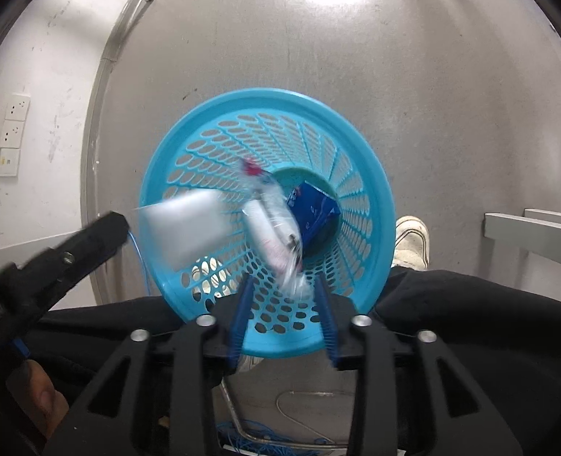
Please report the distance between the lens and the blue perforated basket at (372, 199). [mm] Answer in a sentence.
The blue perforated basket at (372, 199) has a depth from the camera of 170mm.
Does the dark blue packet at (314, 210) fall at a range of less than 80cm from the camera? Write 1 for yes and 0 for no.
1
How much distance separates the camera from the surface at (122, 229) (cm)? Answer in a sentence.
Measured from the camera, the surface at (122, 229) is 9.0cm away.
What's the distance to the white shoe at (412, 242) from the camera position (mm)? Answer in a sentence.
From the lens, the white shoe at (412, 242) is about 331mm away.
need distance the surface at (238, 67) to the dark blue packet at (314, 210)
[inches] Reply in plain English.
Straight-line distance, the surface at (238, 67) to the dark blue packet at (314, 210): 14.5in.
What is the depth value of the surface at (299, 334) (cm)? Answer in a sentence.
In this image, the depth of the surface at (299, 334) is roughly 21.0cm.
